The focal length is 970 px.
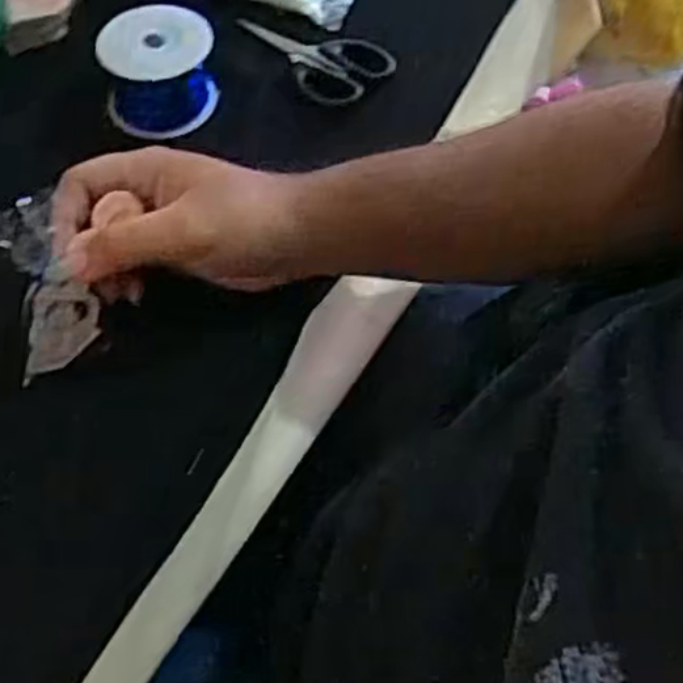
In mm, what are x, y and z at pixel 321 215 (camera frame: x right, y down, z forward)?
(-10, -62, 469)

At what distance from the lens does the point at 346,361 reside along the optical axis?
1.852ft

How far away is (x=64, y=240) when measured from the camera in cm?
44.8

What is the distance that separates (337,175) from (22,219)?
0.154 metres

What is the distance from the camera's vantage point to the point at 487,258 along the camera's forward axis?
493mm

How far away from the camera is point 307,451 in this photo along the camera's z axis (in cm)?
54.1

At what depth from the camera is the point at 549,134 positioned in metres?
0.486

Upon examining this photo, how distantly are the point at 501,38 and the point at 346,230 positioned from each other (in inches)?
12.38

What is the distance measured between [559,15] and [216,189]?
0.429 meters

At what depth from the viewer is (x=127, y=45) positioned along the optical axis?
551 mm

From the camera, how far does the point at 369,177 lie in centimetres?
47.2

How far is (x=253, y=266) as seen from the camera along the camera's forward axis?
47.1cm

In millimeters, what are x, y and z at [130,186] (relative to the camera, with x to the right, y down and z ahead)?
(-102, -75, 455)

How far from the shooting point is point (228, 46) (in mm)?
606

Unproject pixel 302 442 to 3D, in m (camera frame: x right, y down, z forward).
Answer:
(-0.023, 0.054, 0.538)
